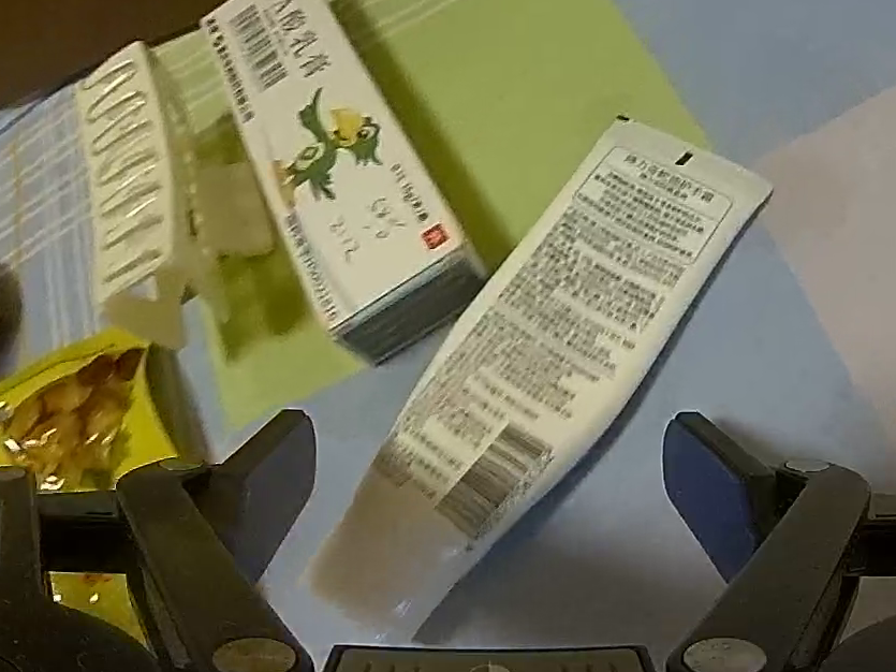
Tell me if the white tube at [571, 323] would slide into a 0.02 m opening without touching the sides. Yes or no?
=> no
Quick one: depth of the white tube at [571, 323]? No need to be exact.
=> about 18 cm
